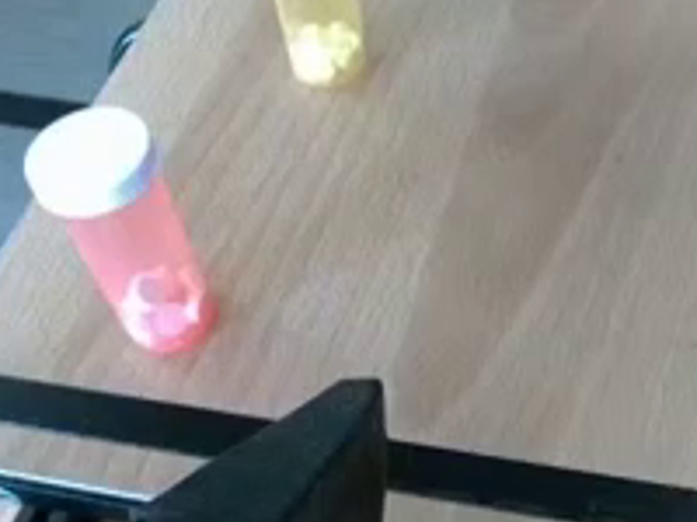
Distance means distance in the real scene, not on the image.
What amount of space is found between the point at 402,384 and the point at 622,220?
0.238ft

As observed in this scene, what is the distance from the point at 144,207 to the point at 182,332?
0.143 feet

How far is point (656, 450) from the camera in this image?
9.70 inches

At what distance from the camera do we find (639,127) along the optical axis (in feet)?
1.010

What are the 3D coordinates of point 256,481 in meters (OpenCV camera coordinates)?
(-0.006, 0.016, 0.083)

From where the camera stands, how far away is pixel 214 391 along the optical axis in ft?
0.923

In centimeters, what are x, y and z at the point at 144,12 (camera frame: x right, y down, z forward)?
(-33.5, -42.4, 198.6)

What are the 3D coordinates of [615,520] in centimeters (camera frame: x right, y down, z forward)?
(5.0, 4.8, 20.5)

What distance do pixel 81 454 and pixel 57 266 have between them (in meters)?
0.061

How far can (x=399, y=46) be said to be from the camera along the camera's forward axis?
34.7 cm

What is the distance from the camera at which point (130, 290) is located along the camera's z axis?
0.275 meters

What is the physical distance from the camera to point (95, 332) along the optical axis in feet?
0.981

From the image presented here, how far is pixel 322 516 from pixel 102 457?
0.200 m

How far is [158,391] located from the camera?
0.934 feet

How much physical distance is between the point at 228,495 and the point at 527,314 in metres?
0.203

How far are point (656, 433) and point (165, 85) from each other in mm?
187

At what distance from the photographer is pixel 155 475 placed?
26.8 centimetres

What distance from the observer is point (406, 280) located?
0.953 ft
